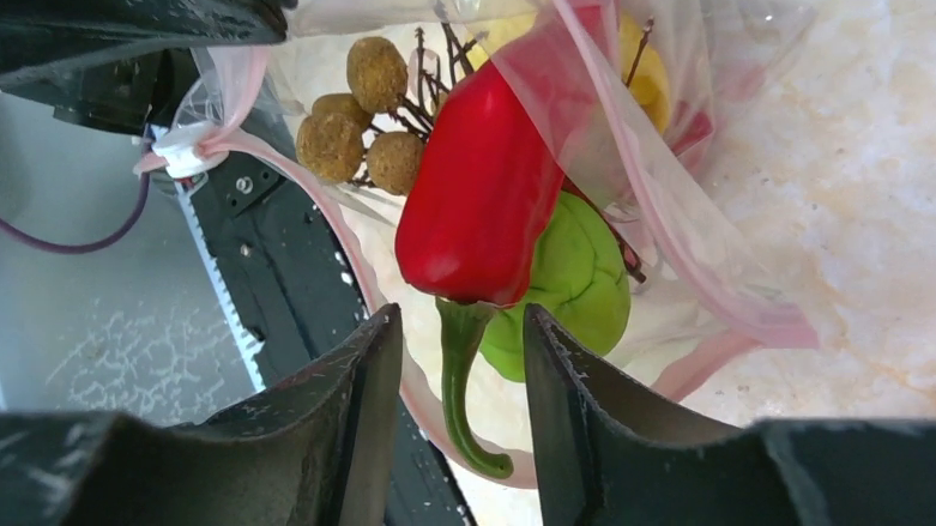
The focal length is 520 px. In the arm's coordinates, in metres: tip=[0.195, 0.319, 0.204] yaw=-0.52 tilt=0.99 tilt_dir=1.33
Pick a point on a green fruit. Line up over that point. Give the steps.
Green fruit: at (575, 280)
Where the gripper would land: (463, 313)
Offset right in the picture ≈ 0.026 m
Offset up in the picture ≈ 0.009 m
Picture right, in the arm's axes = (cos(yaw), sin(yaw)) = (cos(-0.52), sin(-0.52)) = (0.868, -0.497)
Picture up, in the arm's axes = (-sin(yaw), cos(yaw)) = (0.497, 0.868)
Move = offset right * picture right + offset up * picture up = 0.026 * (0.868, -0.497) + 0.009 * (0.497, 0.868) = (0.027, -0.005) m
New position = tip + move = (0.195, 0.319) + (0.027, -0.005) = (0.222, 0.314) m
Distance to move = sqrt(0.027^2 + (-0.005)^2) = 0.027 m
Already lined up (within 0.02 m)? 0.027 >= 0.02, so no
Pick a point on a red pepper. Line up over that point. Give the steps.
Red pepper: at (485, 191)
Where the gripper would land: (463, 313)
Offset right in the picture ≈ 0.008 m
Offset up in the picture ≈ 0.034 m
Picture right, in the arm's axes = (cos(yaw), sin(yaw)) = (cos(-0.52), sin(-0.52)) = (0.868, -0.497)
Picture up, in the arm's axes = (-sin(yaw), cos(yaw)) = (0.497, 0.868)
Move = offset right * picture right + offset up * picture up = 0.008 * (0.868, -0.497) + 0.034 * (0.497, 0.868) = (0.024, 0.026) m
New position = tip + move = (0.195, 0.319) + (0.024, 0.026) = (0.219, 0.345) m
Distance to move = sqrt(0.024^2 + 0.026^2) = 0.035 m
Already lined up (within 0.02 m)? 0.035 >= 0.02, so no
